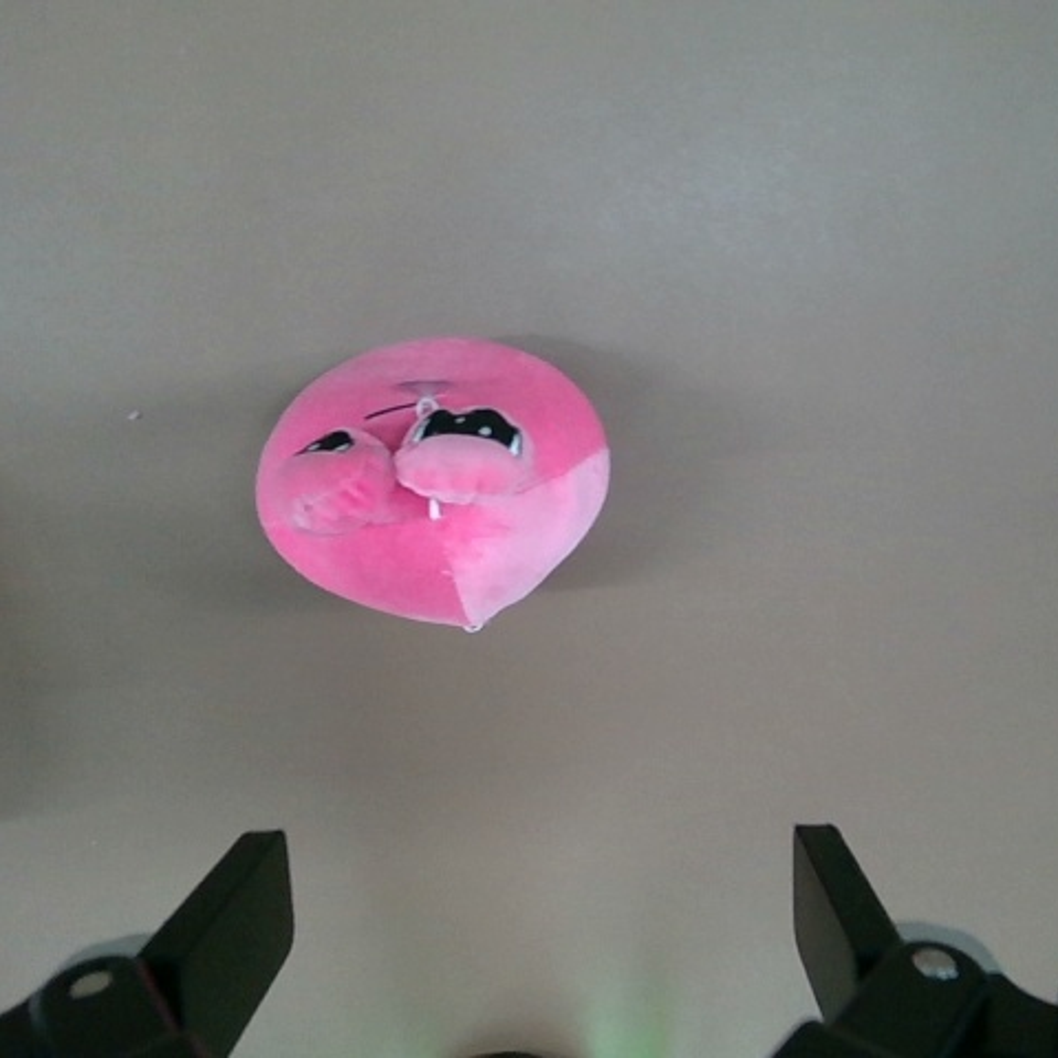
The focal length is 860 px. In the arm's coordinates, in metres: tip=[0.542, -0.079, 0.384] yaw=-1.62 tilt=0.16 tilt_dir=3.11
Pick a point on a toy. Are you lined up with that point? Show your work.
Toy: pixel (435, 472)
Where the gripper would land: (570, 503)
Offset right in the image ~ -0.054 m
Offset up in the image ~ 0.031 m
Image right, in the arm's axes = (cos(yaw), sin(yaw)) = (cos(-1.62), sin(-1.62)) = (-0.049, -0.999)
Image up, in the arm's axes = (-sin(yaw), cos(yaw)) = (0.999, -0.049)
Move = offset right * image right + offset up * image up = -0.054 * (-0.049, -0.999) + 0.031 * (0.999, -0.049) = (0.034, 0.052) m
Target = tip + move = (0.542, -0.079) + (0.034, 0.052) = (0.576, -0.027) m
Distance to move = sqrt(0.034**2 + 0.052**2) = 0.062 m
Lined up (within 0.02 m)? 0.062 >= 0.02, so no
